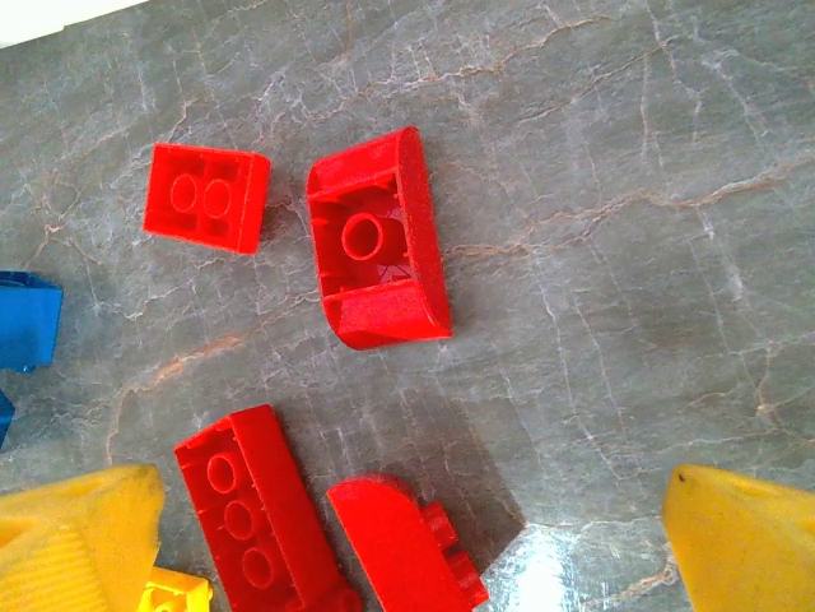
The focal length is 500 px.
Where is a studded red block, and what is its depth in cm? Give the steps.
Pixel: (205, 191)
Edges: (198, 242), (213, 150)
Size in pixels = sqrt((213 - 198)^2 + (242 - 150)^2) = 93 px
Actual size: about 3.1 cm
Distance from the camera = focal length * actual size / size in pixels = 500 * 3.1 / 93 = 16.7 cm
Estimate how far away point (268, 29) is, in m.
0.181
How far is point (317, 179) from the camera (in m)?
0.148
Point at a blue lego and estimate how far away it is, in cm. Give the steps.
Pixel: (29, 298)
Edges: (31, 274), (31, 370)
Size in pixels = 370 - 274 = 96 px
Actual size: about 4.7 cm
Distance from the camera = focal length * actual size / size in pixels = 500 * 4.7 / 96 = 24.5 cm
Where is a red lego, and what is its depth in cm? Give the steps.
Pixel: (380, 277)
Edges: (359, 146), (391, 344)
Size in pixels = sqrt((391 - 359)^2 + (344 - 146)^2) = 201 px
Actual size: about 5.8 cm
Distance from the camera = focal length * actual size / size in pixels = 500 * 5.8 / 201 = 14.4 cm
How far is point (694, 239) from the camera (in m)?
0.123
